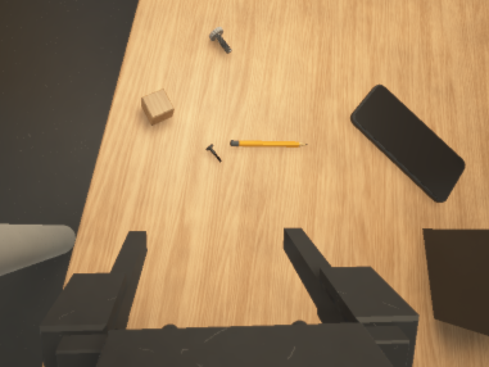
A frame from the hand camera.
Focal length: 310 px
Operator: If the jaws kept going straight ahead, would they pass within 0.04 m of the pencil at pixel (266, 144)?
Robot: no
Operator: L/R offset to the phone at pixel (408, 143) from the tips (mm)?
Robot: From here, 264 mm right.
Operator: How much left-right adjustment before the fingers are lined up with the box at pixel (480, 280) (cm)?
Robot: Roughly 27.3 cm right.
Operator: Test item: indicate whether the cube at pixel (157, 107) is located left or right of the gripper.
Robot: For the cube at pixel (157, 107), it's left.
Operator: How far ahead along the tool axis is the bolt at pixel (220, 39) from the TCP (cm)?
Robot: Looks like 24.6 cm.
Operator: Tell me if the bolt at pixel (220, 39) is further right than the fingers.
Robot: yes
